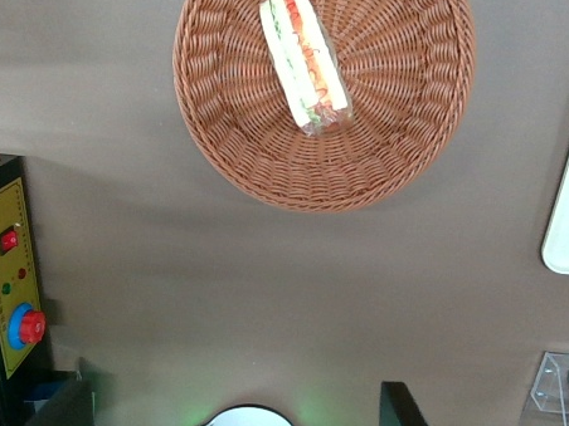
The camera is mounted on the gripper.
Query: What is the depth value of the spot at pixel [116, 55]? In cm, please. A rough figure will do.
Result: 54 cm.
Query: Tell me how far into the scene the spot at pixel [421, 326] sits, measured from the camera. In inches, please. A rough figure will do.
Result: 26 in.
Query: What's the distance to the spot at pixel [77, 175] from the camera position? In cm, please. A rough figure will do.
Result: 59 cm.
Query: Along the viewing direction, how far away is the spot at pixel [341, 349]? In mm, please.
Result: 677 mm.
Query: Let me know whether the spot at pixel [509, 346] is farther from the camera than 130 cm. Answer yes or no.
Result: No.
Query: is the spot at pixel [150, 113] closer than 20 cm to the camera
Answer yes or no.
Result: No.
